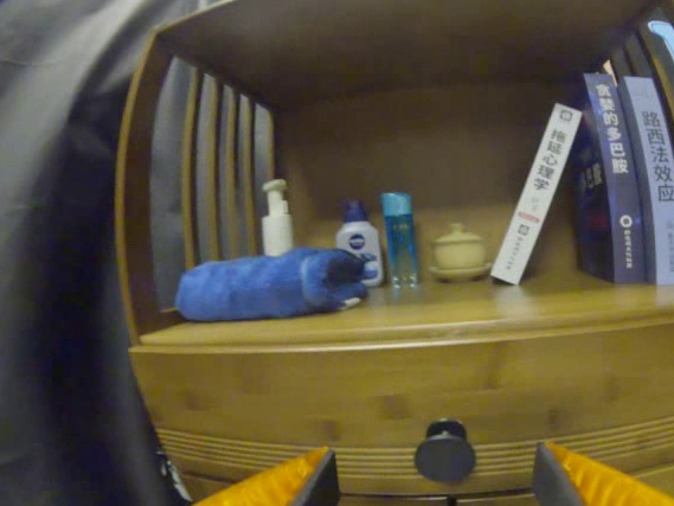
Prompt: From this vantage point, how far off is the fuzzy blue towel at (265, 286) (metres)? Number only.
Response: 0.33

Prompt: is the camera less than 0.1 m away from the surface at (531, 463)
Reply YES or NO.
Response: NO.

Prompt: i need the depth for the drawer at (337, 403)
(in metres) Number only.
Response: 0.24

Prompt: Depth reading at the surface at (277, 343) (metres)? Number only.
Response: 0.26

Prompt: So how far away from us is the surface at (368, 126) in this picture (metres)? Number only.
Response: 0.61

Prompt: Between the surface at (329, 95) and the drawer at (337, 403), how far is it (metres)? Number only.
Response: 0.56

Prompt: Pick the nearer of the surface at (156, 356) and the surface at (576, 441).
Response: surface at (576, 441)

